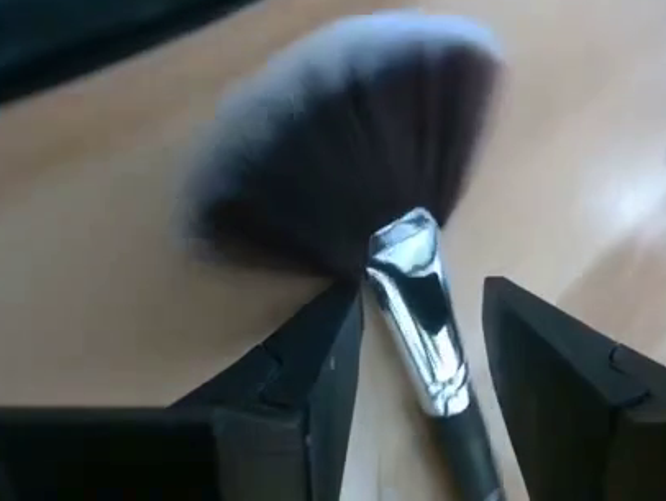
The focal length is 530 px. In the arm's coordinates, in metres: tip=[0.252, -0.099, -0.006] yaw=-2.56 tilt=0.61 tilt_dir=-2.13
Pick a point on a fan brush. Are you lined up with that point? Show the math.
Fan brush: at (376, 206)
Going straight down, the gripper lands at: (411, 298)
Gap right in the image ≈ -0.003 m
Gap up in the image ≈ 0.019 m
Image right, in the arm's axes = (cos(yaw), sin(yaw)) = (cos(-2.56), sin(-2.56)) = (-0.836, -0.549)
Image up, in the arm's axes = (-sin(yaw), cos(yaw)) = (0.549, -0.836)
Move = gap right · image right + gap up · image up = -0.003 · (-0.836, -0.549) + 0.019 · (0.549, -0.836) = (0.013, -0.014) m
New position = tip + move = (0.252, -0.099) + (0.013, -0.014) = (0.265, -0.113) m
Distance to move = √(0.013² + (-0.014)²) = 0.019 m
Lined up (within 0.02 m)? 0.019 < 0.02, so yes
